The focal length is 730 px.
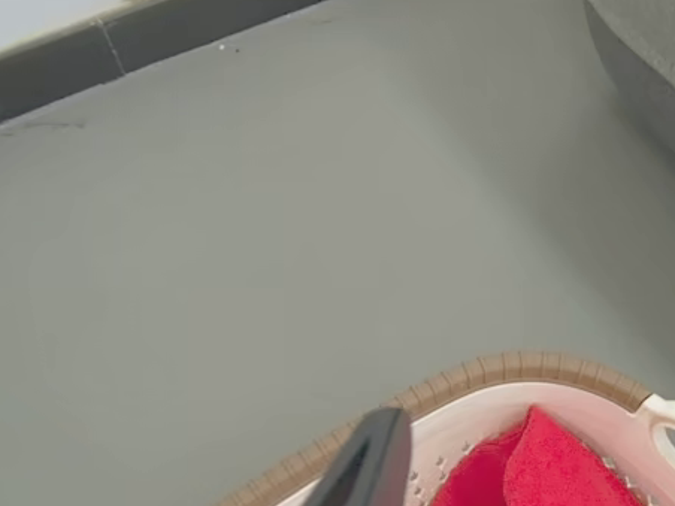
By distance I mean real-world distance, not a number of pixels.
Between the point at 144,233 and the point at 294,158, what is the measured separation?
0.382 ft

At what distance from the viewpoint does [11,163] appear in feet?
2.03

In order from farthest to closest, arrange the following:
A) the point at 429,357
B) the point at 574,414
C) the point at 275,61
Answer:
the point at 275,61 → the point at 429,357 → the point at 574,414

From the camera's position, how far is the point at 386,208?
1.803ft

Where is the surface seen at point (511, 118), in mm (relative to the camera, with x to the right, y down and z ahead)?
(135, -108, 587)

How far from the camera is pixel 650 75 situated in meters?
0.45

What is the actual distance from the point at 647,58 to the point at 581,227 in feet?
0.42

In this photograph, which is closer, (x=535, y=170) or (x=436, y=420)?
(x=436, y=420)

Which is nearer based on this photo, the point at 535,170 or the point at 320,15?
the point at 535,170

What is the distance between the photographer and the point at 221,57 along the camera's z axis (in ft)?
2.17

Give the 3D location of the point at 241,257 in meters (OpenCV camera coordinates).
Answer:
(-0.062, 0.005, 0.540)

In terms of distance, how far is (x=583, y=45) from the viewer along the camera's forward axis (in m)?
0.63

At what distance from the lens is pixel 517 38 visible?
643mm

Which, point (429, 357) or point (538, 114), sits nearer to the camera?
point (429, 357)

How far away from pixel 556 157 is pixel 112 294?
1.062 feet

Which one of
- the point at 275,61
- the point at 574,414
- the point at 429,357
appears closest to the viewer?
the point at 574,414

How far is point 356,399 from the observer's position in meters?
0.46

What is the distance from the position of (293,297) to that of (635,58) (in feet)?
0.89

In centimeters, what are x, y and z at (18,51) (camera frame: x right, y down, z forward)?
(-21.3, -13.6, 61.6)

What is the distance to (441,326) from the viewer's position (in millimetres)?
483

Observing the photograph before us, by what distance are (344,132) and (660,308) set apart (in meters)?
0.28

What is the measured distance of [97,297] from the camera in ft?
1.76

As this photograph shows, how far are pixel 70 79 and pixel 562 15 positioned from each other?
39.4 centimetres
